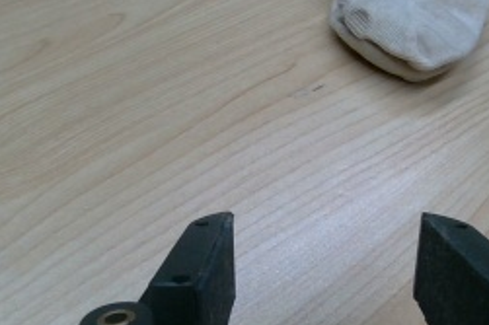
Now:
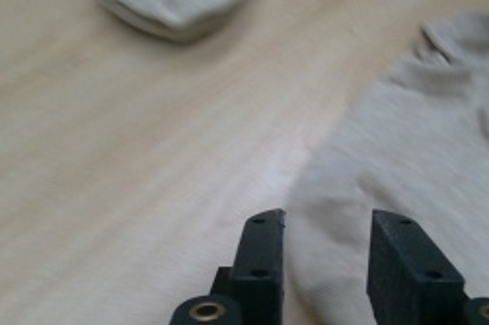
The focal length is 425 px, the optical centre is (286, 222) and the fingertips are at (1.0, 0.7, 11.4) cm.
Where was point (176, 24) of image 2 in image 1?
[425, 67]
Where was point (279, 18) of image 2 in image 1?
out of view
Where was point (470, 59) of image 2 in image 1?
out of view
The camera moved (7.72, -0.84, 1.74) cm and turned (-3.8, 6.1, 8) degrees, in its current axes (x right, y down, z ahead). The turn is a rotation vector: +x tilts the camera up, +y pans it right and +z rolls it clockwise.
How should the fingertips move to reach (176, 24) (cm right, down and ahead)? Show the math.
Same point in image 1: (425, 67)
Lens distortion: small
With the camera's turn undone = (425, 67) rotated by (3.8, -6.1, -8) degrees = (355, 24)
Disparity in x = 355 − 176 = 179 px
Pixels from centre = 355 − 286 = 69 px
Depth = (focal length × move right − pixels from centre × move ahead) ÷ disparity = (425 × 7.72 − 69 × 1.74) ÷ 179 = (3281 − 120.06) ÷ 179 = 3160.94 ÷ 179 = 17.7 cm
Right of the camera = (x − centre x) × depth ÷ focal length = (176 − 286) × 17.7 ÷ 425 = -4.6 cm
Down from the camera = (y − centre y) × depth ÷ focal length = (24 − 222) × 17.7 ÷ 425 = -8.2 cm
Offset = (right, down, depth) − fingertips = (-4.6, -8.2, 17.7) − (1.0, 0.7, 11.4) = (-5.6, -8.9, 6.3) cm
Is that point where the fingertips would close? no
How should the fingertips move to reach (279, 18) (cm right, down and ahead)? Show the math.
Same point in image 1: out of view, so can't triangulate
Depth by eye ≈ 20.6 cm
Right of the camera = (x − centre x) × depth ÷ focal length = (279 − 286) × 20.6 ÷ 425 = -0.3 cm
Down from the camera = (y − centre y) × depth ÷ focal length = (18 − 222) × 20.6 ÷ 425 = -9.9 cm
Offset = (right, down, depth) − fingertips = (-0.3, -9.9, 20.6) − (1.0, 0.7, 11.4) = (-1.3, -10.6, 9.2) cm
Is that point where the fingertips would close? no
